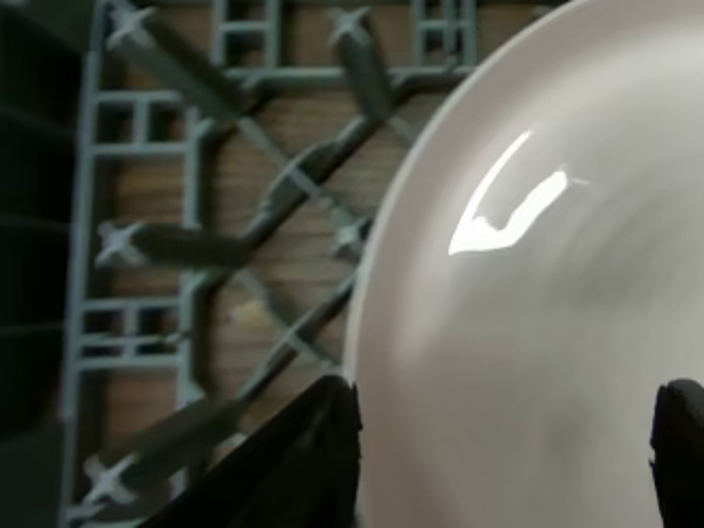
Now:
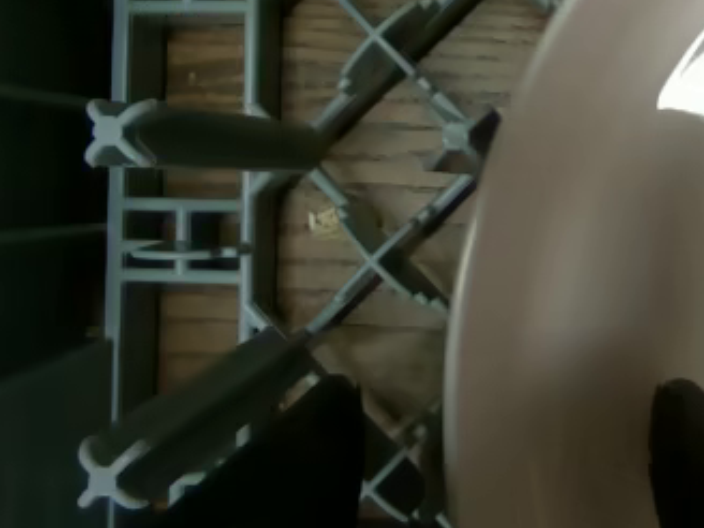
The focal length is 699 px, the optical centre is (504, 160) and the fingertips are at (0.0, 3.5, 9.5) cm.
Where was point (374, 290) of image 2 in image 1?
[289, 363]
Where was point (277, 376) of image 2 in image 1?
[212, 433]
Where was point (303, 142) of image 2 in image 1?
[231, 250]
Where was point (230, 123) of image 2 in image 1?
[183, 235]
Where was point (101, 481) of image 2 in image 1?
[106, 480]
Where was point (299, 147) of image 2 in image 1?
[228, 253]
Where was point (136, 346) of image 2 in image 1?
[85, 425]
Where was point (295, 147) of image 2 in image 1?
[225, 253]
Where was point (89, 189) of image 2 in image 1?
[48, 296]
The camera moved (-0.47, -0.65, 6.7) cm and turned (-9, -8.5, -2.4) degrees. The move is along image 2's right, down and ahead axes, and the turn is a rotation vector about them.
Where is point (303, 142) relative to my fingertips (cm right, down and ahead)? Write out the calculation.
In image 1: (231, 250)
Lens distortion: small
Without the rotation = (231, 250) rotated by (9, 8.5, 2.4) degrees = (345, 129)
Disparity in x = 345 - 303 = 42 px
Pixels from centre = 345 - 504 = -159 px
Depth = (focal length × move right - pixels from centre × move ahead) / disparity = (699 × (-0.47) - (-159) × 6.7) / 42 = (-328.53 - (-1065.3)) / 42 = 736.77 / 42 = 17.5 cm
Right of the camera = (x - centre x) × depth / focal length = (303 - 504) × 17.5 / 699 = -5.0 cm
Down from the camera = (y - centre y) × depth / focal length = (142 - 160) × 17.5 / 699 = -0.5 cm
From the fingertips = (right, down, depth) - fingertips = (-5.0, -0.5, 17.5) - (0.0, 3.5, 9.5) = (-5.0, -4.0, 8.0) cm
Between the fingers? no
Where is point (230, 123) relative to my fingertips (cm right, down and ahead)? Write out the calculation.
In image 1: (183, 235)
Lens distortion: small
Without the rotation = (183, 235) rotated by (9, 8.5, 2.4) degrees = (302, 113)
Disparity in x = 302 - 230 = 72 px
Pixels from centre = 302 - 504 = -202 px
Depth = (focal length × move right - pixels from centre × move ahead) / disparity = (699 × (-0.47) - (-202) × 6.7) / 72 = (-328.53 - (-1353.4)) / 72 = 1024.87 / 72 = 14.2 cm
Right of the camera = (x - centre x) × depth / focal length = (230 - 504) × 14.2 / 699 = -5.6 cm
Down from the camera = (y - centre y) × depth / focal length = (123 - 160) × 14.2 / 699 = -0.8 cm
From the fingertips = (right, down, depth) - fingertips = (-5.6, -0.8, 14.2) - (0.0, 3.5, 9.5) = (-5.6, -4.3, 4.7) cm
Between the fingers? no
